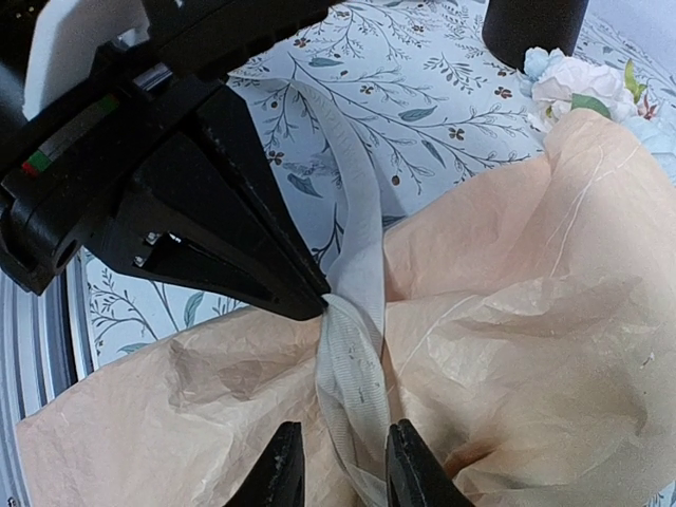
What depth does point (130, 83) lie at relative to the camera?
0.246 ft

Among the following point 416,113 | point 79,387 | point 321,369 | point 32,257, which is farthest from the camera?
point 416,113

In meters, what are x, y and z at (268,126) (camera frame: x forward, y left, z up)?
(0.275, 0.057, 0.101)

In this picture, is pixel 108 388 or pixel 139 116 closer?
pixel 139 116

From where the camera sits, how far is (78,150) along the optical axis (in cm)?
6.3

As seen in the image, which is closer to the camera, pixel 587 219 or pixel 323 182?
pixel 587 219

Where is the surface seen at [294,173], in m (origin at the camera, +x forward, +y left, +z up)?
(0.250, 0.032, 0.055)

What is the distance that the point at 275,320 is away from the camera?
139mm

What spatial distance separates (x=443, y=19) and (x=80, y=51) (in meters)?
0.403

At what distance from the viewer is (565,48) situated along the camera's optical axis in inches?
10.04

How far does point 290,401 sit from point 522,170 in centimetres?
15.9

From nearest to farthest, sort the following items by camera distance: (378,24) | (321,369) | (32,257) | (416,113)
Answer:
(32,257) → (321,369) → (416,113) → (378,24)

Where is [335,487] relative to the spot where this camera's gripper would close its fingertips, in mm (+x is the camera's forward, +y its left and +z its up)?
(7, 3, -25)

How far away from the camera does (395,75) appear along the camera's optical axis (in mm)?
294

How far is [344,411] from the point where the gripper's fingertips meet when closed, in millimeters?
19

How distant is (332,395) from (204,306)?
126mm

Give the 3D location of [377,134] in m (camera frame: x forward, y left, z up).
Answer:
(0.261, -0.028, 0.088)

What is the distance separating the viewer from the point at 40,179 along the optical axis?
0.056 meters

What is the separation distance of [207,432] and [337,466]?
1.77 inches

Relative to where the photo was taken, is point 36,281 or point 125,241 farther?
point 125,241

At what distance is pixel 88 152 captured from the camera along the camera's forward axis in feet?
0.210

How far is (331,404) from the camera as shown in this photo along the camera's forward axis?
0.112 m

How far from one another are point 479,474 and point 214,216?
0.367 ft

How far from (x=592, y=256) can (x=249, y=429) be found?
11.8 cm

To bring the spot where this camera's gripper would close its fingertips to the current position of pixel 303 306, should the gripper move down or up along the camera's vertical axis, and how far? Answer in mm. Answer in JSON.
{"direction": "up", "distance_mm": 33}

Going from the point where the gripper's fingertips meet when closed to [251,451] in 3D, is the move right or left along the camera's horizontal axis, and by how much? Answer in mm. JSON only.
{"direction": "left", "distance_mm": 30}

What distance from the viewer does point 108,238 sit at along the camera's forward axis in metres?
0.097
